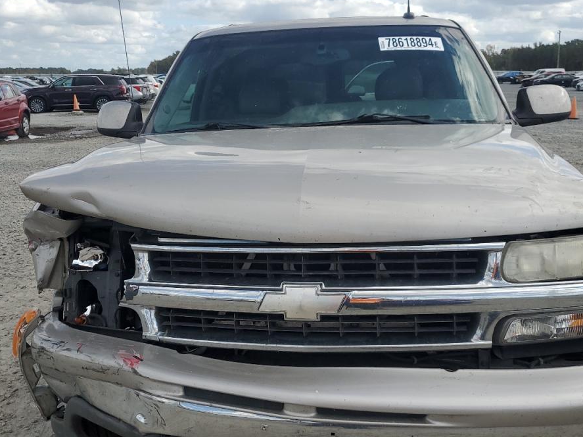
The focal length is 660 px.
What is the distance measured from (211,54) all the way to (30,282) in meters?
2.59

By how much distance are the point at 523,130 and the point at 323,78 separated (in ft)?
3.41

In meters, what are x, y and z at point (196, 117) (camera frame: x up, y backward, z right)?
(0.52, -3.45, -0.49)

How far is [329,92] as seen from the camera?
3.37 meters

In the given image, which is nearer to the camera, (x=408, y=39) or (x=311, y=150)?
(x=311, y=150)

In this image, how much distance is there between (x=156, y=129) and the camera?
11.2ft

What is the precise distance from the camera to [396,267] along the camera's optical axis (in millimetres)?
1987

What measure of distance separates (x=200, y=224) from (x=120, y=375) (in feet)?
1.71

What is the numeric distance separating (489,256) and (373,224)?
1.22 ft

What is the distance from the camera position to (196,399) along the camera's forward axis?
6.35ft

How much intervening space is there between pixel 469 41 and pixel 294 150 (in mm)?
1782

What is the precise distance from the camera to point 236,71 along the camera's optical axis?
357 centimetres

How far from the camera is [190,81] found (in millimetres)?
3665

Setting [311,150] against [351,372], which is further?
[311,150]

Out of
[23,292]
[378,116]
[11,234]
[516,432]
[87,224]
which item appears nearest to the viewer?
[516,432]

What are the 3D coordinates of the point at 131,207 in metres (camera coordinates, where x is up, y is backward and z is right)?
(0.03, -2.06, -0.50)

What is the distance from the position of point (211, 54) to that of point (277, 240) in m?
2.15

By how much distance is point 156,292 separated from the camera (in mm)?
2079

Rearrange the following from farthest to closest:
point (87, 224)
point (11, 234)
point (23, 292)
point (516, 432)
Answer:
point (11, 234)
point (23, 292)
point (87, 224)
point (516, 432)

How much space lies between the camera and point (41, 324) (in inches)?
90.9

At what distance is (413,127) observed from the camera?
298cm

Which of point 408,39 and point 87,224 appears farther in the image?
point 408,39

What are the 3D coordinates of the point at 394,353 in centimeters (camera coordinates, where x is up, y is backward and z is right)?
(-43, -208, 33)
